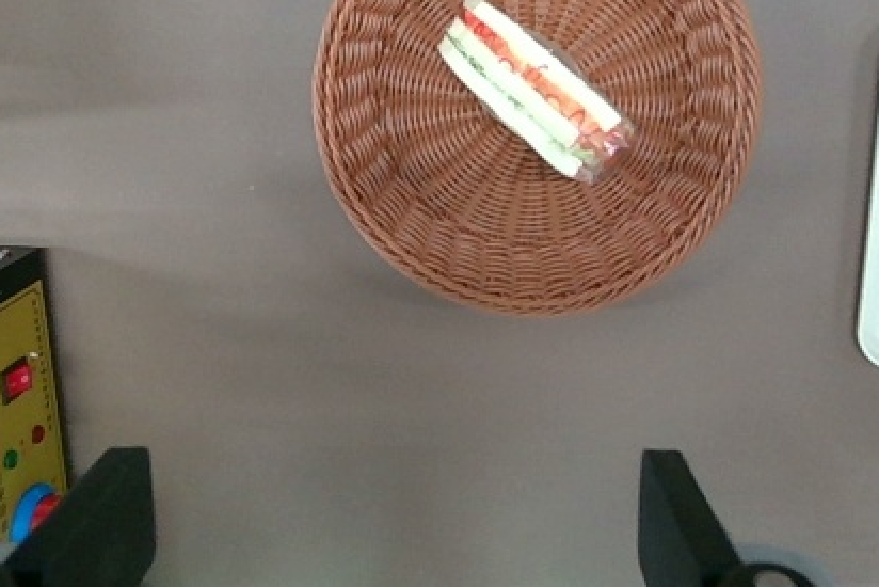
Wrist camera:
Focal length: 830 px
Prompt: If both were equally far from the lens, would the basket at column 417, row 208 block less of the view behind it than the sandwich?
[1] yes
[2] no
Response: [2] no

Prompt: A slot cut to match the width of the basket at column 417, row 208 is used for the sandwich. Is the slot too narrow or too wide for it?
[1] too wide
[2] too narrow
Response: [1] too wide

